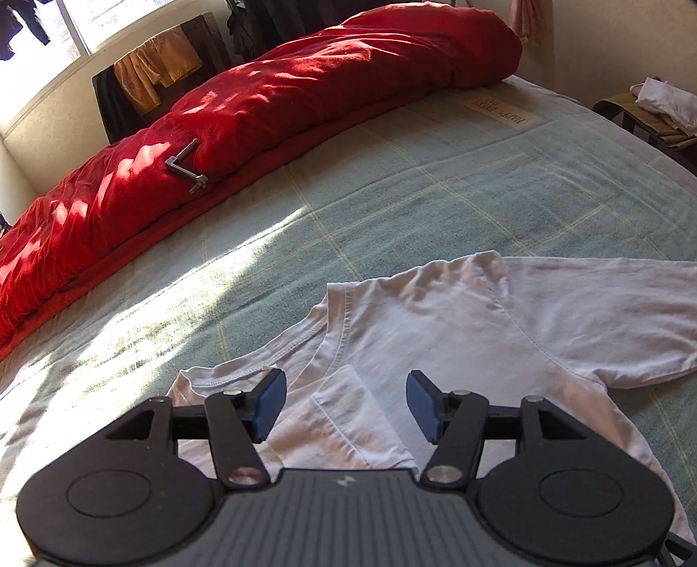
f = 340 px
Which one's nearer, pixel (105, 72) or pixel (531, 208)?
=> Going with pixel (531, 208).
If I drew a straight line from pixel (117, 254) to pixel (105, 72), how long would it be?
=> 123.1 cm
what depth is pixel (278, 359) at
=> 30.6 cm or so.
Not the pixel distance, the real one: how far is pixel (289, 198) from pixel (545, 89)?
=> Somewhere around 63.4 cm.
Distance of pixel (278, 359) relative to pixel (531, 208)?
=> That's roughly 32.4 cm.
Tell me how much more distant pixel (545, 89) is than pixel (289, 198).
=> 11.0 cm behind.
